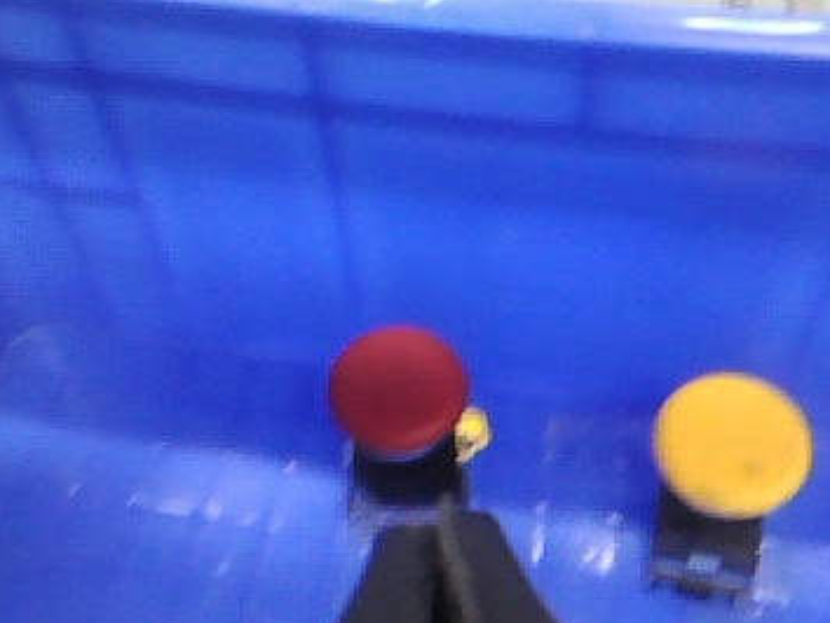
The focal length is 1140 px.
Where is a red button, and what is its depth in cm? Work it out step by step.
Location: (402, 382)
Edges: (329, 389), (467, 389)
Apparent size = 467 - 329 = 138 px
True size ≈ 3.7 cm
Distance = focal length · true size / apparent size = 1140 · 3.7 / 138 = 30.6 cm
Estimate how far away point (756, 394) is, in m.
0.292
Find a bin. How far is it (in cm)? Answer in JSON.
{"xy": [36, 237], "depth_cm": 36.7}
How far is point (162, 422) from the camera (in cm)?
38.2
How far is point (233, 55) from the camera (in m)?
0.286
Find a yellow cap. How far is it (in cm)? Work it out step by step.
Location: (735, 448)
Edges: (655, 446), (812, 446)
Apparent size = 812 - 655 = 157 px
True size ≈ 3.8 cm
Distance = focal length · true size / apparent size = 1140 · 3.8 / 157 = 27.6 cm
